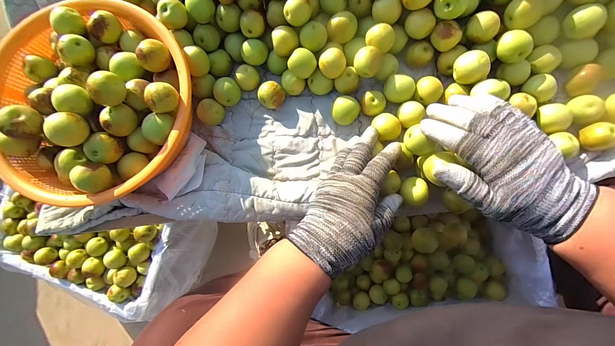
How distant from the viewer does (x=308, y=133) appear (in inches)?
15.59

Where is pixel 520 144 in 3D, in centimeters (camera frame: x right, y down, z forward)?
(19.5, -2.6, 25.3)

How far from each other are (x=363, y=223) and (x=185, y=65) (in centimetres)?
29.3

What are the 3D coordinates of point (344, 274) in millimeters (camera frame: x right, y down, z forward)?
(82, 223, 608)

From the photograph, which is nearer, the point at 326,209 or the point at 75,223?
the point at 326,209

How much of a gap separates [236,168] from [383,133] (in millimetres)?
206

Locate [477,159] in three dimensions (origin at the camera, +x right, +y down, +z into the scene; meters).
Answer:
(0.164, -0.013, 0.266)

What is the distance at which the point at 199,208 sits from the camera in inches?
14.48

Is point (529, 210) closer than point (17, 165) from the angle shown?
Yes

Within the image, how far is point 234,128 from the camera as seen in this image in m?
0.42

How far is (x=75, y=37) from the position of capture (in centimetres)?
34.4

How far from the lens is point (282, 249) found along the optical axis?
0.930ft

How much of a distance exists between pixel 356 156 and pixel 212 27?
0.28 meters

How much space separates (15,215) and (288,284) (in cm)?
75.5

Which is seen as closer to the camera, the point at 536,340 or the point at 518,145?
the point at 536,340

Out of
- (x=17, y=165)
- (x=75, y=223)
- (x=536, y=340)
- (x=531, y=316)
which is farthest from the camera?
(x=75, y=223)

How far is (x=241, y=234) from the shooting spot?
763 mm

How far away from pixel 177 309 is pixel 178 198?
14.1 cm

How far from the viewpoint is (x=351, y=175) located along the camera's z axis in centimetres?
31.0

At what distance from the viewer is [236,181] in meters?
0.38

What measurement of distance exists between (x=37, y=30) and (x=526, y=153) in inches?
24.00

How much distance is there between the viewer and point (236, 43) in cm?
39.5

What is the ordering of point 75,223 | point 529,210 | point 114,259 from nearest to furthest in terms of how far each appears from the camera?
point 529,210 < point 75,223 < point 114,259
